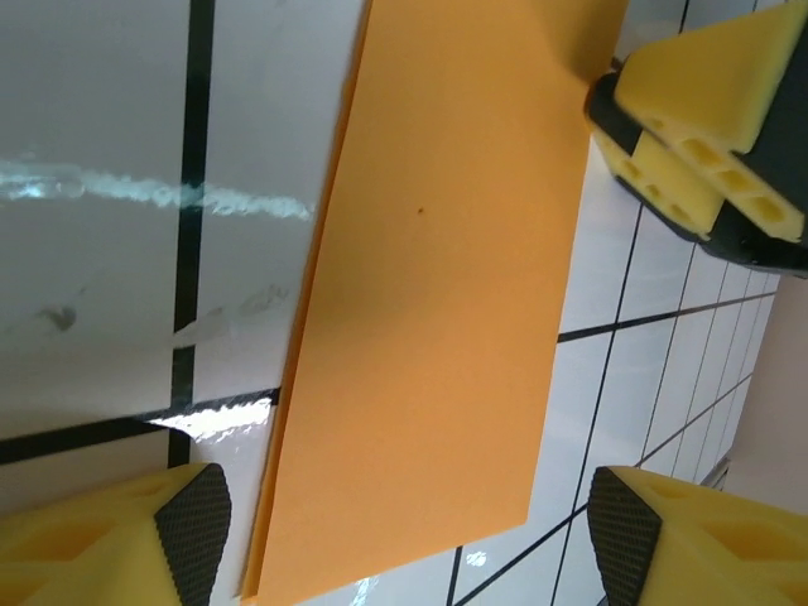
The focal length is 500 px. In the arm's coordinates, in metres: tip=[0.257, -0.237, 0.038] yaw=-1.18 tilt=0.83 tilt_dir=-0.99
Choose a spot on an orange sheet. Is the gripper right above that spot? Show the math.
Orange sheet: at (408, 436)
Where the gripper would land: (314, 430)
Offset right in the picture ≈ 0.030 m
Offset up in the picture ≈ -0.016 m
Picture right, in the arm's axes = (cos(yaw), sin(yaw)) = (cos(-1.18), sin(-1.18)) = (0.381, -0.925)
Picture up, in the arm's axes = (-sin(yaw), cos(yaw)) = (0.925, 0.381)
Move = offset right * picture right + offset up * picture up = 0.030 * (0.381, -0.925) + (-0.016) * (0.925, 0.381) = (-0.003, -0.034) m
Target = tip + move = (0.257, -0.237) + (-0.003, -0.034) = (0.254, -0.271) m
Length of the move = sqrt((-0.003)^2 + (-0.034)^2) = 0.034 m
Lined up (within 0.02 m)? 0.034 >= 0.02, so no
